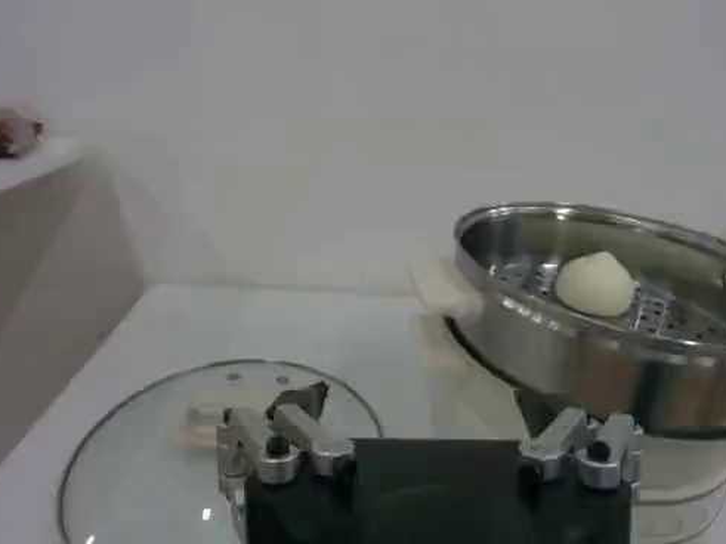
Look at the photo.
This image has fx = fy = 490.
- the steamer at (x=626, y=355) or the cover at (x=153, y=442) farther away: cover
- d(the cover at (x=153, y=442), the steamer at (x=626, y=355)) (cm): 42.8
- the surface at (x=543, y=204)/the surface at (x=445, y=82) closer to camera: surface at (x=543, y=204)
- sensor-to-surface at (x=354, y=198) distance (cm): 71.5
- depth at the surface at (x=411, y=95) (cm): 64.6
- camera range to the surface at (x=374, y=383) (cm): 58.4
